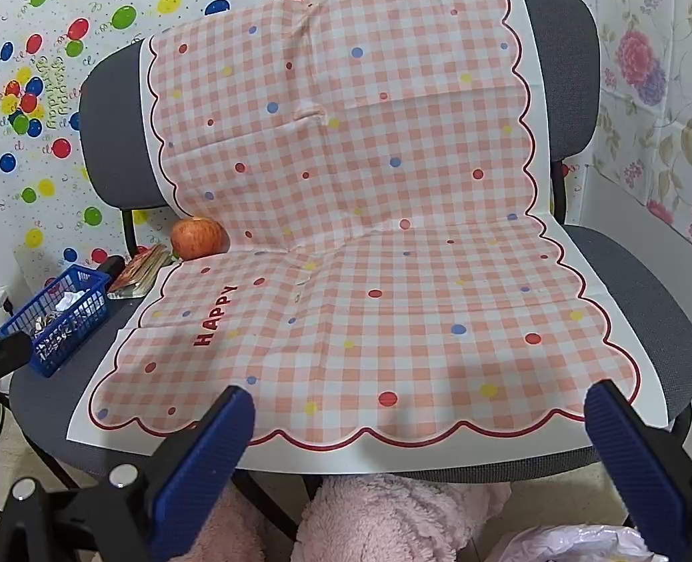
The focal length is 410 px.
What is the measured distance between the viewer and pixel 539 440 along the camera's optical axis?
275 millimetres

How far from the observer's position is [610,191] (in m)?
0.715

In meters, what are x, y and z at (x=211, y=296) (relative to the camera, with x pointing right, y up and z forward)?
(-0.172, -0.019, 0.505)

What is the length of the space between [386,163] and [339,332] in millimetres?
263

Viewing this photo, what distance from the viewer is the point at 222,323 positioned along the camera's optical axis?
447mm

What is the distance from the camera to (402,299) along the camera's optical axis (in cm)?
43.5

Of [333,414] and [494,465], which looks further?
[333,414]

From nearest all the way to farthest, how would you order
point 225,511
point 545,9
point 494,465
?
point 494,465 → point 225,511 → point 545,9

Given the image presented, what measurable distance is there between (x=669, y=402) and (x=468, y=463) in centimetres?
18.6

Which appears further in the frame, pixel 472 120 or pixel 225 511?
pixel 472 120

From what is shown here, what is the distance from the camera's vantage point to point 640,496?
0.202 feet

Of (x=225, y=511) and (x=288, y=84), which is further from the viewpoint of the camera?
(x=288, y=84)

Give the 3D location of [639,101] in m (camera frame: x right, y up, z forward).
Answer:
(0.517, 0.334, 0.553)

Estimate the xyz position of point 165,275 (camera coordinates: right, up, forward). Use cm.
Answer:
(-27.3, 0.8, 57.7)

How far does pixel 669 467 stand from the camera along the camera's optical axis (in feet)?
0.184

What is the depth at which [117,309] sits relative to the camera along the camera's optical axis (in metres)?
0.530

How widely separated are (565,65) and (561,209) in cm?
21.9

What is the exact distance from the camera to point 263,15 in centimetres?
47.5

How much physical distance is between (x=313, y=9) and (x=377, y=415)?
509 millimetres

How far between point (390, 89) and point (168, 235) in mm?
559

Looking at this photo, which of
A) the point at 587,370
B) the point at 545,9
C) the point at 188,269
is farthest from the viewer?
the point at 188,269

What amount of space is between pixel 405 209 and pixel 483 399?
1.114 feet

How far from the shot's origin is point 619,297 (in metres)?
0.366
